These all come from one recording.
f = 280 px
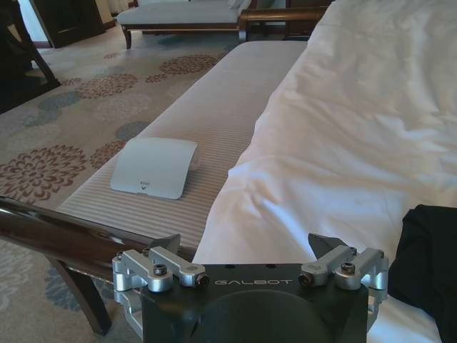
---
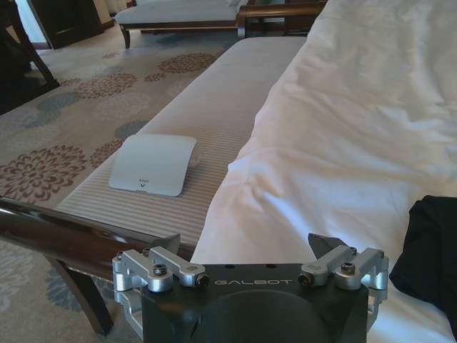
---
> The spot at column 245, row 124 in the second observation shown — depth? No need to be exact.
33 in
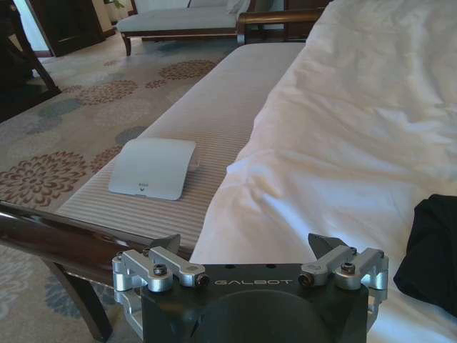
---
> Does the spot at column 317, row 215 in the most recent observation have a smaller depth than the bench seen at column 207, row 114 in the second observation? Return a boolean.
true
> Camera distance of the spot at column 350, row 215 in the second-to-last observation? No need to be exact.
12 in
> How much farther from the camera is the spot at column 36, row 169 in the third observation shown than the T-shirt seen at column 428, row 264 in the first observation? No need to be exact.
52 in
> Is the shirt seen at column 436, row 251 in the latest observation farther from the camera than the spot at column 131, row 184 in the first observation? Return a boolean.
false
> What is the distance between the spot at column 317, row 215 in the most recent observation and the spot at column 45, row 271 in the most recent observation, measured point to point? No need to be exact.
44 in
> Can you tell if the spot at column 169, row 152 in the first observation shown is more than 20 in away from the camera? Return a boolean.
true
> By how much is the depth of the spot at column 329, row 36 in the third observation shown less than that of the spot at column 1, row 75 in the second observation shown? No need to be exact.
63 in
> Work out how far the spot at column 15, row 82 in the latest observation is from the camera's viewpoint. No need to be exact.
99 in
